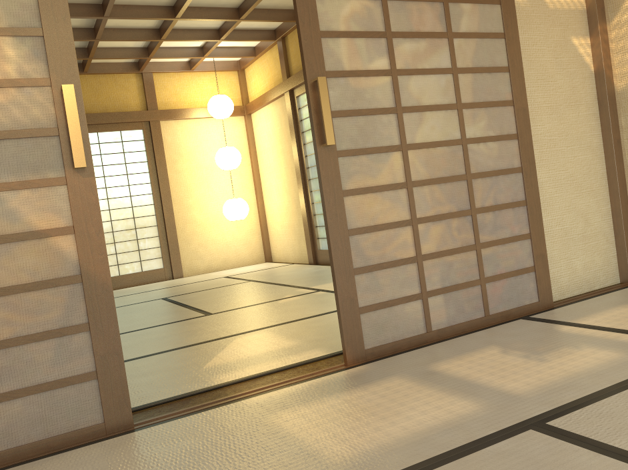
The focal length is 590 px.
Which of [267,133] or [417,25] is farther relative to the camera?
[267,133]

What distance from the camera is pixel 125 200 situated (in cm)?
807

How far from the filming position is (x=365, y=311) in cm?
271

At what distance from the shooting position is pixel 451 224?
2949 millimetres

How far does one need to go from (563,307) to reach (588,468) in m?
1.87

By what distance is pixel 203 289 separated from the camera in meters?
6.43

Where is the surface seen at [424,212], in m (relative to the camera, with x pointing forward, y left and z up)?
(2.88, -0.54, 0.11)

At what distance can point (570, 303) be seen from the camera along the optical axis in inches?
127

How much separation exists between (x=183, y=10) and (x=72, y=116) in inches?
172

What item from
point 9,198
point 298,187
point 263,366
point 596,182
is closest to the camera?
point 9,198

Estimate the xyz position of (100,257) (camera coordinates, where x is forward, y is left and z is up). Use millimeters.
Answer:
(2201, 791, -85)

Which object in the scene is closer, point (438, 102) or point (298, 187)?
point (438, 102)

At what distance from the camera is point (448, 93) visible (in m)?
2.96

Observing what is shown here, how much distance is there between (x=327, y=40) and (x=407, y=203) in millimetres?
841

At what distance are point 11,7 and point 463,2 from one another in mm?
2090

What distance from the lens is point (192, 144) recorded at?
848 centimetres

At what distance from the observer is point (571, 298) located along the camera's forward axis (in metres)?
3.36

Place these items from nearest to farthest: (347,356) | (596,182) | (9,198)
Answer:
(9,198) → (347,356) → (596,182)

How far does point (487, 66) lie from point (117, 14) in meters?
4.30

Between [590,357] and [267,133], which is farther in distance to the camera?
[267,133]

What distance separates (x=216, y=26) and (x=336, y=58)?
4.87 metres

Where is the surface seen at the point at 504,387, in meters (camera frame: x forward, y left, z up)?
(2.09, -0.67, -0.54)

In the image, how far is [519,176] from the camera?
3.16 metres
